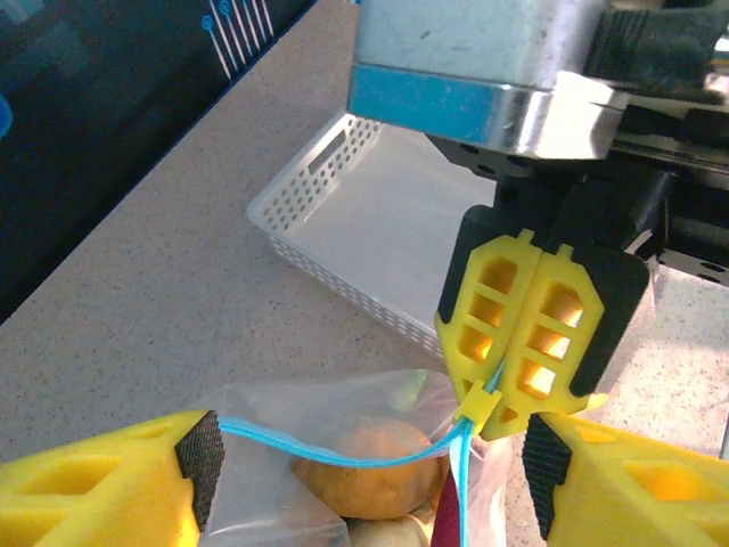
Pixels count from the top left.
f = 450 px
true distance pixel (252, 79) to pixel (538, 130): 26.4 inches.
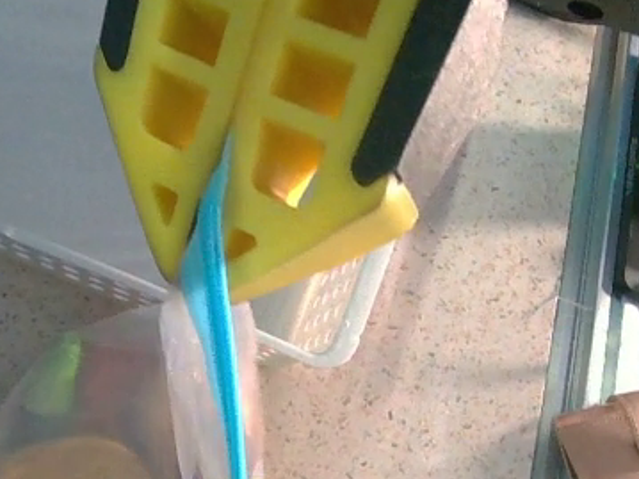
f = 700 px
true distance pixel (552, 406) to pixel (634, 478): 2.4 inches.
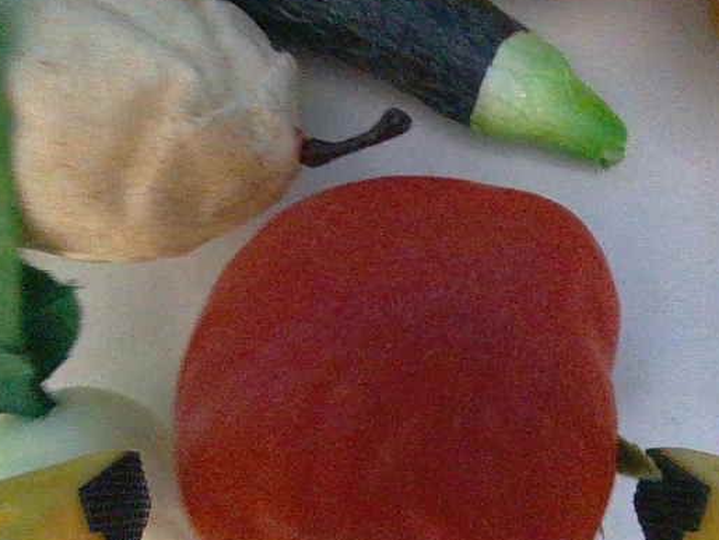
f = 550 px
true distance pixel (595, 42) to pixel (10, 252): 4.9 inches.
